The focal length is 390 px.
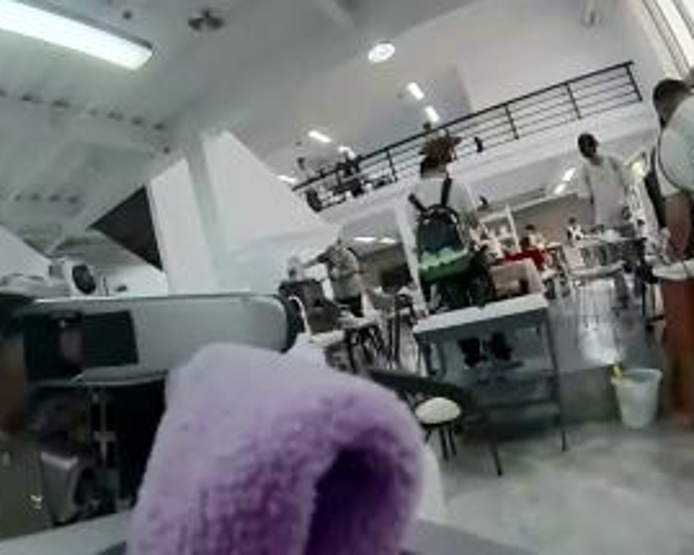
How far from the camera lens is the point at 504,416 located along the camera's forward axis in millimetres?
2245

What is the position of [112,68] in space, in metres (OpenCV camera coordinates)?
(-1.542, -1.497, 2.215)

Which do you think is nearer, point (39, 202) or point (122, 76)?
point (122, 76)

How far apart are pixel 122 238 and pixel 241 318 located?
17.772ft

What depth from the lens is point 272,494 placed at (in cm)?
6.8

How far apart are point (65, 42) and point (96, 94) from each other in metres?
1.074

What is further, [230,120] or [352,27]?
[230,120]

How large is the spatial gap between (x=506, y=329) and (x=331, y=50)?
7.020 feet

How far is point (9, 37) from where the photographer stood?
1.523 meters

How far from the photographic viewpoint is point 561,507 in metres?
1.436

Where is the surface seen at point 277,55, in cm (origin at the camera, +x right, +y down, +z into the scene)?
(-46.1, -167.4, 270.8)

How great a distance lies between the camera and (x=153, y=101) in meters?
2.794

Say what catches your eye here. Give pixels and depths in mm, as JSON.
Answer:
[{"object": "cloth", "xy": [279, 473], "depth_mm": 69}]

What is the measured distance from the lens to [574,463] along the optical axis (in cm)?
173.6

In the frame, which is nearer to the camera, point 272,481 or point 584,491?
point 272,481

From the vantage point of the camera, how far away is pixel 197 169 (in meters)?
3.105

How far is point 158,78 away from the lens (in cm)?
254.7

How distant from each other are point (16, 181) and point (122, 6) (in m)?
2.445
